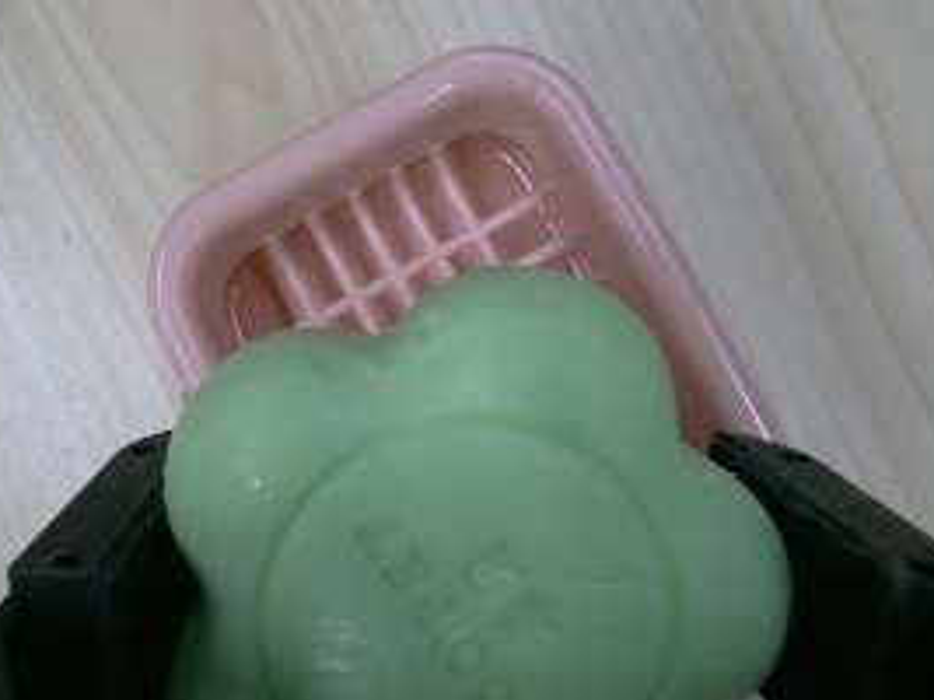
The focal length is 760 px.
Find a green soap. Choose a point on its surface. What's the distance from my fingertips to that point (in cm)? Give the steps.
Where the fingertips would meet: pixel (440, 463), depth ~ 11.2 cm
Green soap: pixel (491, 568), depth ~ 6.8 cm
Ahead = object depth - fingertip depth = 6.8 - 11.2 = -4.4 cm
Right of the fingertips ~ 0.1 cm
Down from the fingertips ~ 0.7 cm
Total distance = sqrt(ahead**2 + right**2 + down**2) = sqrt((-4.4)**2 + 0.1**2 + 0.7**2) = 4.5 cm
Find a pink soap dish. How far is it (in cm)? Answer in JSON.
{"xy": [467, 173], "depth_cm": 14.1}
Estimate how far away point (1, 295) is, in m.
0.165
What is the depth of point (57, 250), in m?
0.165
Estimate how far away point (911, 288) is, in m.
0.158
